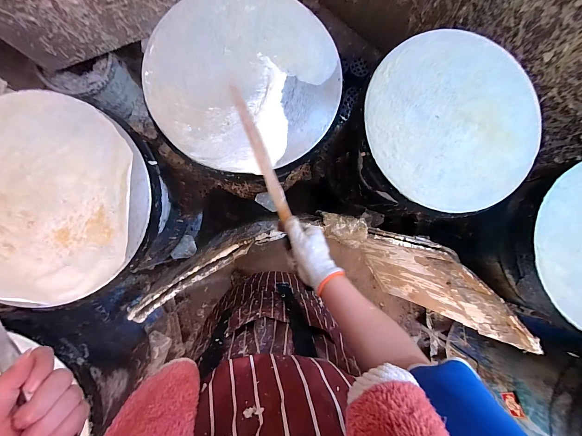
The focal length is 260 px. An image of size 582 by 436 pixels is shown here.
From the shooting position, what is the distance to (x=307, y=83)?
20.43 inches

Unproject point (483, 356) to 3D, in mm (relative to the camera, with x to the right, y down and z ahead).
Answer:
(634, 458, 862)

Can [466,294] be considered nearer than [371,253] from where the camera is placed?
Yes

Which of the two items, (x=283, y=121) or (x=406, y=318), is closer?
(x=283, y=121)

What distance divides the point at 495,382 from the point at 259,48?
44.75 inches

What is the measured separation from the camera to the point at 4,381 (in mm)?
219

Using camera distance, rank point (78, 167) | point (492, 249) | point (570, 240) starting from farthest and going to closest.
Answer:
1. point (492, 249)
2. point (570, 240)
3. point (78, 167)

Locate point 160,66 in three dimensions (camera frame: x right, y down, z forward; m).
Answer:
(-0.250, -0.289, 0.498)

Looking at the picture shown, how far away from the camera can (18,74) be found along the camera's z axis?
1.334 metres

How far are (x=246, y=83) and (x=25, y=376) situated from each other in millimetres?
504

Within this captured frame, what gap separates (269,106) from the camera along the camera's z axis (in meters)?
0.504

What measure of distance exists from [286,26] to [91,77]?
0.875m

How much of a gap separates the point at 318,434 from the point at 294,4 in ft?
2.266

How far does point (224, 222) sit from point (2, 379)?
1166 millimetres

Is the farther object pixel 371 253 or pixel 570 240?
pixel 371 253

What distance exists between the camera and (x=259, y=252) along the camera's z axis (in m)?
1.364

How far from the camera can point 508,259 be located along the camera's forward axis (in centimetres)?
61.9

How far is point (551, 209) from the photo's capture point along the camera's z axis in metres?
0.544

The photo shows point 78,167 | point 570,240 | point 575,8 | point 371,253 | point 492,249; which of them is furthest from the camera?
point 371,253

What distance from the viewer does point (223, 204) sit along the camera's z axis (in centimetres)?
135.0

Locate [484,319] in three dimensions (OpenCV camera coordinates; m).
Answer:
(0.559, 0.294, 0.754)

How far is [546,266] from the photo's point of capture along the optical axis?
0.540 metres

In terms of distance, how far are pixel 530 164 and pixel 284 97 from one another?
0.542 meters
